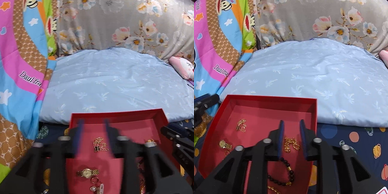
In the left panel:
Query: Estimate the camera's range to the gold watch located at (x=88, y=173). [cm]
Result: 13.5 cm
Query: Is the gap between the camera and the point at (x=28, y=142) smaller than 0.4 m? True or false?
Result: true
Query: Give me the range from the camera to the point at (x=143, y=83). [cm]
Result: 40.9 cm
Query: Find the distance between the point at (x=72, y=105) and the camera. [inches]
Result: 10.8 in
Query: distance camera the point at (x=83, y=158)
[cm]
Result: 17.0 cm
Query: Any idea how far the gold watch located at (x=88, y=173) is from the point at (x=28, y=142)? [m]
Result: 0.196 m
